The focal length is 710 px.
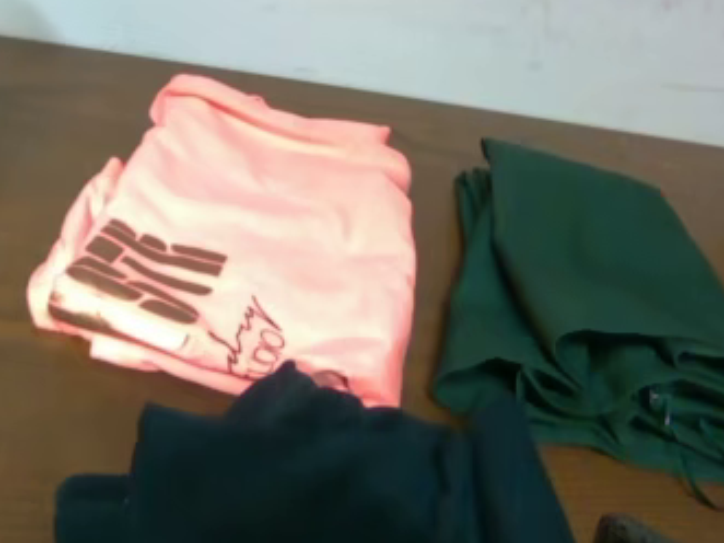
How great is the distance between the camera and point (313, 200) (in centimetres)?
41.9

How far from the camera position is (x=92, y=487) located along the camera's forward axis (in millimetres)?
249

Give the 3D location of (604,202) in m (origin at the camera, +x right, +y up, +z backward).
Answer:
(0.149, 0.043, -0.482)

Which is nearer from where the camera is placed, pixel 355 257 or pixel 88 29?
pixel 355 257

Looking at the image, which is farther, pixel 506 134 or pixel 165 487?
pixel 506 134

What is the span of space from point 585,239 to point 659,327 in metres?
0.110

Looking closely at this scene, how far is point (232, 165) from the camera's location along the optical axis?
42.4 cm

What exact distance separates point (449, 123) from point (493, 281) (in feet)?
0.829

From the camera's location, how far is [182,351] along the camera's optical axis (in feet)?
0.973

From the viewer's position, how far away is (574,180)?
19.38 inches

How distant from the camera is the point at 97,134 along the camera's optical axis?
1.506ft

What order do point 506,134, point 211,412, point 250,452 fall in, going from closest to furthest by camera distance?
point 250,452
point 211,412
point 506,134

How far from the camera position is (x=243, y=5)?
567 millimetres

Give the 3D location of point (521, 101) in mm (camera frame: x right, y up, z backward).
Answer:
(134, 146, -658)

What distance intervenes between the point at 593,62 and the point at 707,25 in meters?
0.088

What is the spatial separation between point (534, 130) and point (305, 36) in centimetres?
21.1

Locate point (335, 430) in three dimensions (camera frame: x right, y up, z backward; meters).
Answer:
(-0.011, -0.063, -0.283)

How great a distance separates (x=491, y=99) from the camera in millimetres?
652

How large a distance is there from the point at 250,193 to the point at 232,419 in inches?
6.25

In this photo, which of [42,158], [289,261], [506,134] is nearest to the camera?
[289,261]

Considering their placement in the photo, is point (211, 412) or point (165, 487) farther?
point (211, 412)

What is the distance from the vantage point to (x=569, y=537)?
25.6 centimetres

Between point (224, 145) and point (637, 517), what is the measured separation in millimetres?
294
